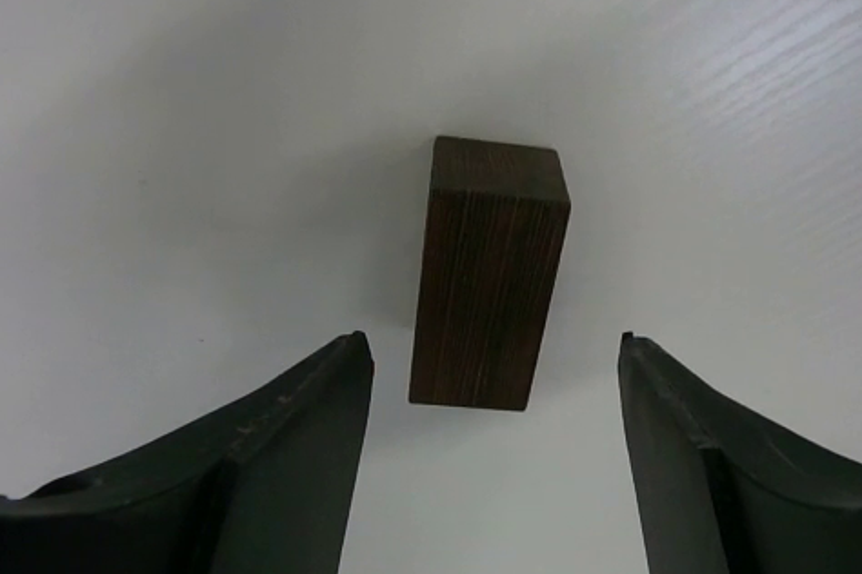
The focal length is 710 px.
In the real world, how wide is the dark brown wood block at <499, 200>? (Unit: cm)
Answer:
2.9 cm.
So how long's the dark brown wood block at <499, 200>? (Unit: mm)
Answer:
64 mm.
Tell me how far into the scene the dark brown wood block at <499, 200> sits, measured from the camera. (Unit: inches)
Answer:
5.8 in.
